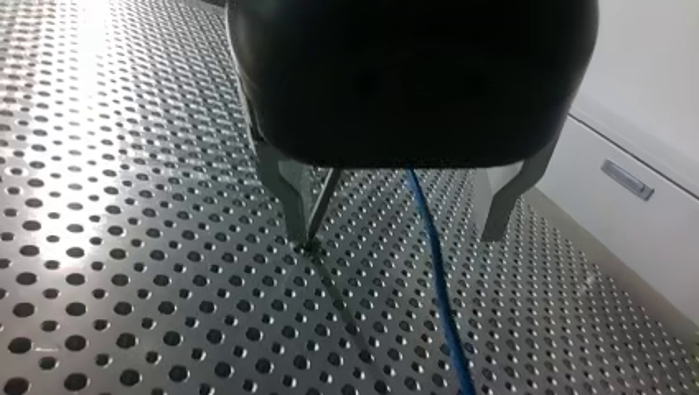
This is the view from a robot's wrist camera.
**Question:** Depth of the table seen at column 124, row 247 from the viewer, in centimeters?
**Answer:** around 27.4 cm

**Question:** Depth of point column 116, row 142 from the viewer, in centimeters?
**Answer:** around 35.7 cm

**Question:** Depth of point column 515, row 376 from the viewer, in centimeters?
**Answer:** around 31.8 cm

**Question:** Depth of point column 464, row 292 from the viewer, in centimeters?
**Answer:** around 37.4 cm

**Question:** Depth of point column 551, row 216 from the viewer, in centimeters?
**Answer:** around 59.1 cm

**Question:** Depth of point column 25, row 303 from the viewer, in centimeters?
**Answer:** around 22.1 cm

**Question:** How far back from the lens is point column 366, row 333, in centimeters?
**Answer:** around 29.2 cm

**Question:** distance from camera to point column 274, row 275, in centimeters?
**Answer:** around 30.3 cm

